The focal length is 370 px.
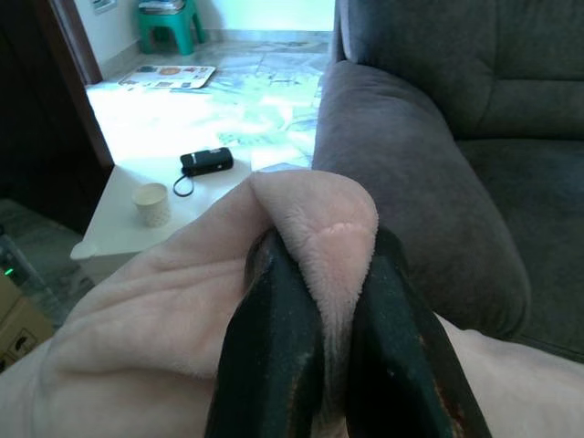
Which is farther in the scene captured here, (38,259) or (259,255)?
(38,259)

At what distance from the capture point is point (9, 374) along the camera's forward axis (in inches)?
4.77

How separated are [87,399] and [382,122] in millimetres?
530

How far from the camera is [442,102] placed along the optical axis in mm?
756

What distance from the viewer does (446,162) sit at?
0.490m

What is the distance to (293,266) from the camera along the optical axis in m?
0.064

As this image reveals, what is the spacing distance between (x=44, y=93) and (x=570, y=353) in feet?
3.455

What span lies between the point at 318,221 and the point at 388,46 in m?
0.768

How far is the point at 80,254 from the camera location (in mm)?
667

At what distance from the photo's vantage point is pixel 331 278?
0.198 ft

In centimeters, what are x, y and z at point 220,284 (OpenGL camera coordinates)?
(-2.1, -1.9, -10.2)

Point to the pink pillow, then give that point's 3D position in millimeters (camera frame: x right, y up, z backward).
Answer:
(319, 237), at (4, -4, -64)

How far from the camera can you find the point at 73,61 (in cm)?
74.5

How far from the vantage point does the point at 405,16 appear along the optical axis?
0.701 m

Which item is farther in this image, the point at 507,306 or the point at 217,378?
the point at 507,306

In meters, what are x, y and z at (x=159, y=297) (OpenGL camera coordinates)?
(-0.037, -0.022, -0.102)

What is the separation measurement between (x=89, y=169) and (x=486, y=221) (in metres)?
0.873

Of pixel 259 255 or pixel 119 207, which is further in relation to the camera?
pixel 119 207
